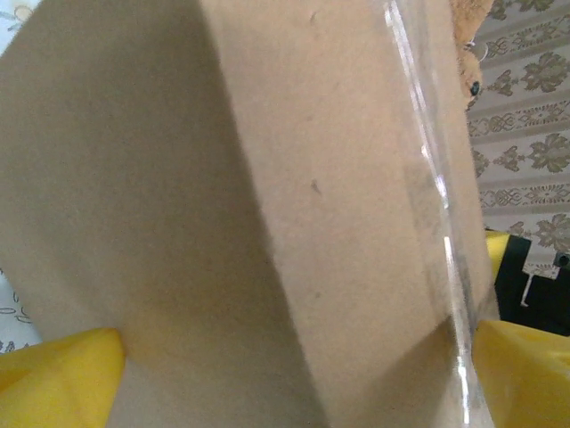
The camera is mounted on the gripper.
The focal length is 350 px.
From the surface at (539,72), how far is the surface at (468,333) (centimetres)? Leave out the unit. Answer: 71.0
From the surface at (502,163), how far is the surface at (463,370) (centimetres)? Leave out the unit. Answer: 68.2
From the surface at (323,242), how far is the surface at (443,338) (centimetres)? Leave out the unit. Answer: 4.8
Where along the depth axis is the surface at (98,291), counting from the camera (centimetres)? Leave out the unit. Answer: 9.8
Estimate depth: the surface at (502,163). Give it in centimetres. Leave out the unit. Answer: 65.5
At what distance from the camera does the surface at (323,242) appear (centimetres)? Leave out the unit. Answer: 6.4
